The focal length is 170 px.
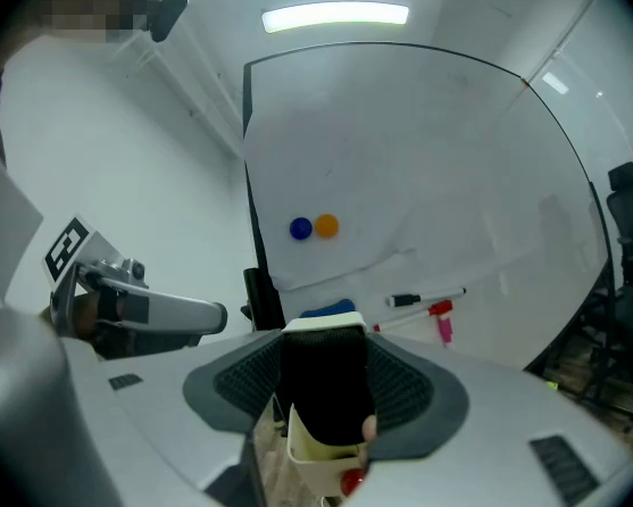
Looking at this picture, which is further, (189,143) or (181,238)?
(189,143)

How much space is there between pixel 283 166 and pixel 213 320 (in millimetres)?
223

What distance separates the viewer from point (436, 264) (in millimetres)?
202

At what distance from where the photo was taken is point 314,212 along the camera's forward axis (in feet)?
0.75

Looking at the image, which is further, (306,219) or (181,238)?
(181,238)

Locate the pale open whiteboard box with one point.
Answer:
(315, 451)

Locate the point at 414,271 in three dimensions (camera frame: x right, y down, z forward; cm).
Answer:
(12.7, 2.4, 20.4)

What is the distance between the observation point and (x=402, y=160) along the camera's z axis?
22.5cm

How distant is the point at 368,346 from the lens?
8.7cm

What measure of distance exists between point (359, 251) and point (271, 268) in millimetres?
117

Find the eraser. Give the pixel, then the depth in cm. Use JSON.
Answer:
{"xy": [325, 388], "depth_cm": 8.7}

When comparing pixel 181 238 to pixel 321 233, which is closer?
pixel 321 233

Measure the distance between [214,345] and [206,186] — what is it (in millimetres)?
2559

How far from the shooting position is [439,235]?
20.6 centimetres

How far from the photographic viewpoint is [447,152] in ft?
0.72

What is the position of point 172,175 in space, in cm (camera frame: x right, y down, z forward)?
(-151.9, -80.3, 139.7)

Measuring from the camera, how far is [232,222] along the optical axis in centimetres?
252.8

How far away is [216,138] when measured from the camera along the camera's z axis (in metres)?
2.17

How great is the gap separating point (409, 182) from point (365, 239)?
11.2 cm
